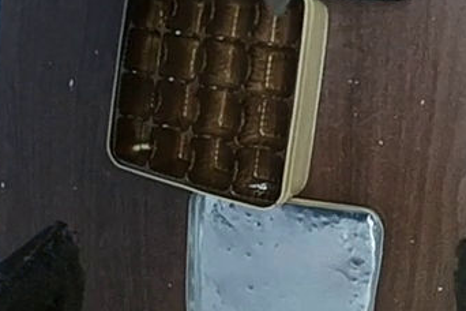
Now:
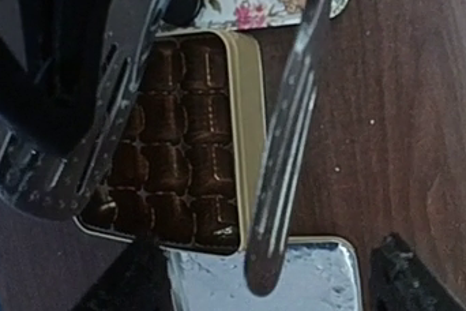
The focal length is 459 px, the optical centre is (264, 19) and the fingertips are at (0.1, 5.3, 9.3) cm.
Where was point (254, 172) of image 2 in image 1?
[306, 129]
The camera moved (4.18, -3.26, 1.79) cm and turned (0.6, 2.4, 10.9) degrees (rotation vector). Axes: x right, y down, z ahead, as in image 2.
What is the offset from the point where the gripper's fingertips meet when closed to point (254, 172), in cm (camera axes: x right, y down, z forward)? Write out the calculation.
In image 1: (306, 129)
Lens distortion: small
Corrected for the turn = (306, 129) rotated by (-0.6, -2.4, -10.9) degrees = (307, 126)
Disparity in x = 307 - 254 = 53 px
Pixels from centre = 307 - 264 = 43 px
Depth = (focal length × move right - pixels from centre × move ahead) / disparity = (459 × 4.18 - 43 × 1.79) / 53 = (1918.62 - 76.97) / 53 = 1841.65 / 53 = 34.7 cm
Right of the camera ≈ -0.8 cm
Down from the camera ≈ 12.0 cm
From the fingertips = (right, down, depth) - fingertips = (-0.8, 12.0, 34.7) - (0.1, 5.3, 9.3) = (-0.9, 6.7, 25.4) cm
Between the fingers? no
